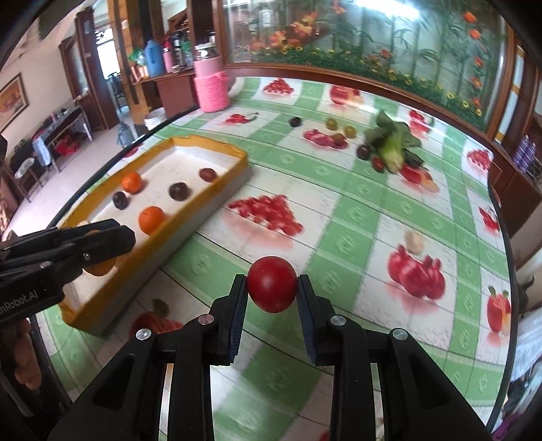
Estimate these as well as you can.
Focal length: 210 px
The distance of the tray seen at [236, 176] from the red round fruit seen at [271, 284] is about 6.8 in.
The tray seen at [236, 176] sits 9.7 in from the camera.
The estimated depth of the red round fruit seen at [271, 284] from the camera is 4.1 in.
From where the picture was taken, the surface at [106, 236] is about 3.9 in away.
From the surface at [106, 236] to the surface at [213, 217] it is 5.8 in.
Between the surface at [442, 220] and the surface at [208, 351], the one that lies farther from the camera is the surface at [442, 220].
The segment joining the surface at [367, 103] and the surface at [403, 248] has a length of 14.7 in.
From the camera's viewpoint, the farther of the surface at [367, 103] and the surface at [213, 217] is the surface at [367, 103].
